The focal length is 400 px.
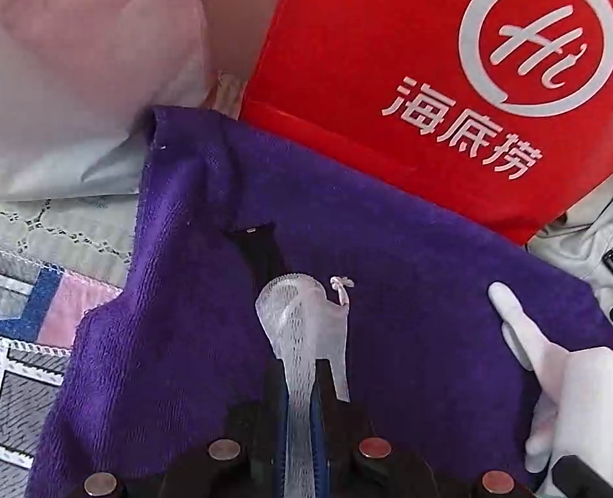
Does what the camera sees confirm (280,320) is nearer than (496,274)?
Yes

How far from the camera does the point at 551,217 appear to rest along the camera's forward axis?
0.789ft

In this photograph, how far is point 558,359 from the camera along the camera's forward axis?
8.26 inches

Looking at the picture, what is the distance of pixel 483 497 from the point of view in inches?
2.31

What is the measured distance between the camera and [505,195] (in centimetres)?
22.8

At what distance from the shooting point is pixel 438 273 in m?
0.249

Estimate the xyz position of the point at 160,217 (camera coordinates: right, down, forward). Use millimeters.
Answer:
(-63, -14, 163)

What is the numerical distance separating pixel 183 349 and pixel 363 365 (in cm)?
9.4

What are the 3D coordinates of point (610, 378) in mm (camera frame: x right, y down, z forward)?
(157, 63, 152)

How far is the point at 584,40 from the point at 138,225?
227 millimetres

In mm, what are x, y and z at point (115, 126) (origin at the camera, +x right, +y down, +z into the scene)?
(-82, -54, 152)

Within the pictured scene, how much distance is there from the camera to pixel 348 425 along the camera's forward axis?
0.087m

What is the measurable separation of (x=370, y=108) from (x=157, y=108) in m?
0.104

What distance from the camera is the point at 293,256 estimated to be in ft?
0.708

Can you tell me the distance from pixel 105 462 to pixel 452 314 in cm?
21.2

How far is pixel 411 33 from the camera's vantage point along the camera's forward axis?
154 millimetres

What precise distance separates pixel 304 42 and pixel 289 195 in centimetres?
8.4

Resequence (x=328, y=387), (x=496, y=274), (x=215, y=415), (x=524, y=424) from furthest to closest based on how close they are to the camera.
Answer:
(x=496, y=274)
(x=524, y=424)
(x=215, y=415)
(x=328, y=387)

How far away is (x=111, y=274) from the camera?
0.175 metres

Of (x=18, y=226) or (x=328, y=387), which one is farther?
(x=18, y=226)

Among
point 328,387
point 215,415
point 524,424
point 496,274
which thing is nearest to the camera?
point 328,387

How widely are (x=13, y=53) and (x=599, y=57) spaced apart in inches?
9.35
